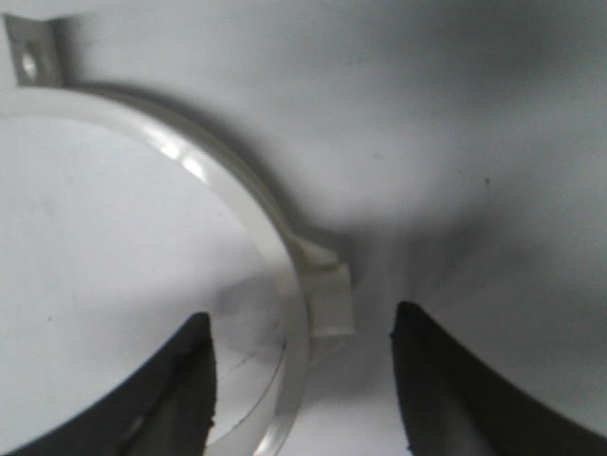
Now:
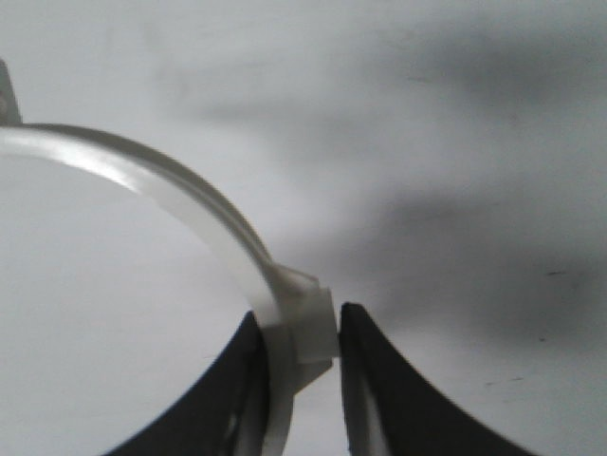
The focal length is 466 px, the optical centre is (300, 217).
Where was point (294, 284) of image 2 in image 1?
moved
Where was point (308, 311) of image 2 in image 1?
moved
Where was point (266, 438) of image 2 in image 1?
on the gripper
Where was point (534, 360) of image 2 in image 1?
out of view
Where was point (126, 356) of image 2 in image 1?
out of view
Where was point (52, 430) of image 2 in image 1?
out of view
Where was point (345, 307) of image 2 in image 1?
on the gripper
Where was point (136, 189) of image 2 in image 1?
moved
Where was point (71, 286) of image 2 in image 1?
out of view
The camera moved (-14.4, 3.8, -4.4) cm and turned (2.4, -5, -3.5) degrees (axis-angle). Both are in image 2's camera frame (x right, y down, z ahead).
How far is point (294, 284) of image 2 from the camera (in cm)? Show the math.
In image 1: it moved, so can't triangulate
Estimated depth ≈ 10.7 cm
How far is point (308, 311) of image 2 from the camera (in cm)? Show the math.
In image 1: it moved, so can't triangulate
Estimated depth ≈ 10.6 cm
